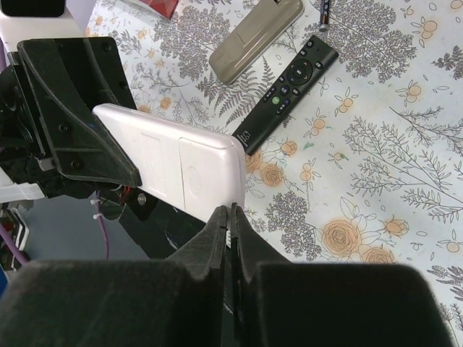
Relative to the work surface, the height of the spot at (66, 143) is twenty-one centimetres.
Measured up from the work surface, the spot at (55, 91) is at twenty-two centimetres.
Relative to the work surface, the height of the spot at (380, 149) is zero centimetres.
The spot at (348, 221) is zero centimetres above the work surface.
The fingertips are twenty centimetres off the work surface.
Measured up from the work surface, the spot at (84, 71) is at twenty centimetres.
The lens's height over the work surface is thirty-two centimetres.
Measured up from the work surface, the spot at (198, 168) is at twenty-one centimetres.
